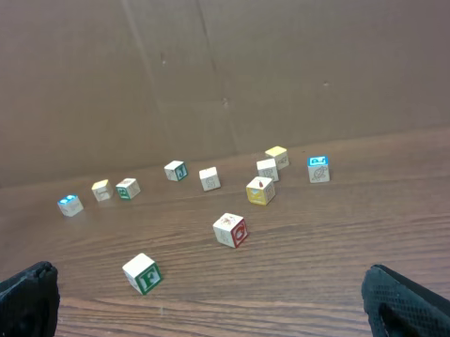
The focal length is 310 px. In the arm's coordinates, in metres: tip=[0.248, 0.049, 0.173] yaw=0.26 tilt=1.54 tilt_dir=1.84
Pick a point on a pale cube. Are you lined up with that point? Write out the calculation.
Pale cube: pixel (142, 272)
Going straight down, the gripper lands: below the picture
Gap right in the picture ≈ -0.132 m
Gap up in the picture ≈ 0.188 m
Picture right, in the arm's axes = (cos(yaw), sin(yaw)) = (cos(0.26), sin(0.26)) = (0.966, 0.257)
Picture up, in the arm's axes = (-sin(yaw), cos(yaw)) = (-0.257, 0.966)
Move = gap right × picture right + gap up × picture up = -0.132 × (0.966, 0.257) + 0.188 × (-0.257, 0.966) = (-0.176, 0.148) m
Target = tip + move = (0.248, 0.049) + (-0.176, 0.148) = (0.072, 0.197) m
Distance to move = √((-0.176)² + 0.148²) = 0.230 m
Lined up (within 0.02 m)? 0.230 ≥ 0.02, so no
